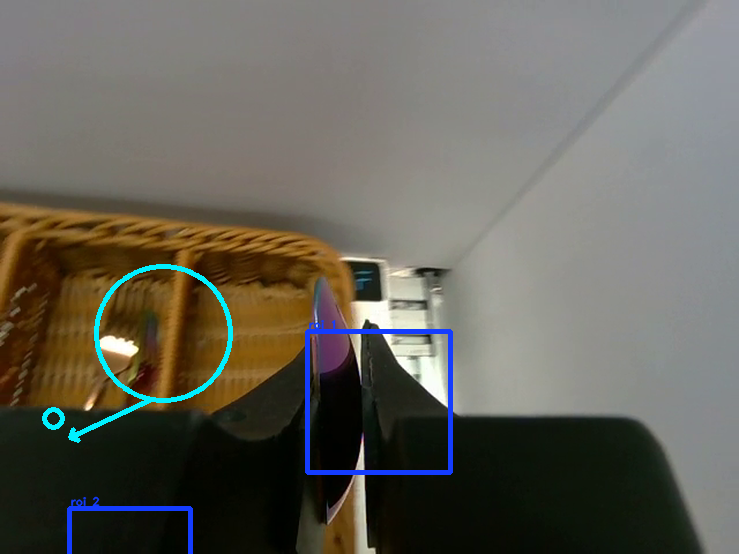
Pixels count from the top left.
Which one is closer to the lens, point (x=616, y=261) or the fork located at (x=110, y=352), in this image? point (x=616, y=261)
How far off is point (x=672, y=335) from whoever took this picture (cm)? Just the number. 17.8
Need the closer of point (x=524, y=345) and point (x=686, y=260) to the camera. point (x=686, y=260)
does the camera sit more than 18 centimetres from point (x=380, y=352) no
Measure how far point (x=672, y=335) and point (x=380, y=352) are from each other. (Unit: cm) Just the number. 13.4
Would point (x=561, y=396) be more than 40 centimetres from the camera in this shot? no
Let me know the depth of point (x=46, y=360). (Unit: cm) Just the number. 27.6
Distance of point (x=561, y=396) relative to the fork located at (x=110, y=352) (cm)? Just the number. 27.1
